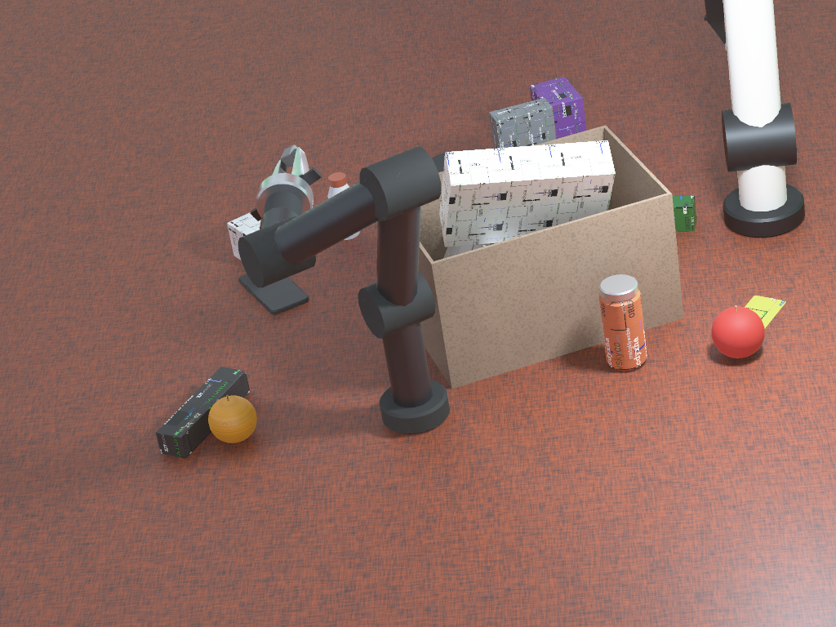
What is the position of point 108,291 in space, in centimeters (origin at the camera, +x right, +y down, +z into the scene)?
(-52.1, -3.8, 368.8)

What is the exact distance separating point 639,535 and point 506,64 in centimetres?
150.7

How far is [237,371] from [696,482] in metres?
0.752

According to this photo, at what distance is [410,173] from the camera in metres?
2.923

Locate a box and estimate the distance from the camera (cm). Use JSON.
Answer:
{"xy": [522, 189], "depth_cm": 319.9}

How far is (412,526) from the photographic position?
3.012 meters

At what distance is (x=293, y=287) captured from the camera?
359.3 cm

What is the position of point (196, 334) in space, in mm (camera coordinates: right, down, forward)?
(-358, 34, 3528)

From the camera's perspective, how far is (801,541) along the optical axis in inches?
112.79

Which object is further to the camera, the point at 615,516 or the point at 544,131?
the point at 544,131

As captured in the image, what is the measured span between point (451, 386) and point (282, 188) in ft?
1.316

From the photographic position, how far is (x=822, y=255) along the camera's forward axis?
136.07 inches

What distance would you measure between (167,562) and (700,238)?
3.514 ft

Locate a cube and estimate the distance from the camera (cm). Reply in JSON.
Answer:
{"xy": [289, 156], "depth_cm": 327.7}

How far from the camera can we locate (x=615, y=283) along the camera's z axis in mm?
3211

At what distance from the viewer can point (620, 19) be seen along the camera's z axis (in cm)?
431.1

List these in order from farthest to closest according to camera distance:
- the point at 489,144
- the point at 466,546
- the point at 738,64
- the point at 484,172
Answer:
1. the point at 489,144
2. the point at 738,64
3. the point at 484,172
4. the point at 466,546

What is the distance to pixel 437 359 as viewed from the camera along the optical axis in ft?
10.931

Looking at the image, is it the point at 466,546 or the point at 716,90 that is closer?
the point at 466,546
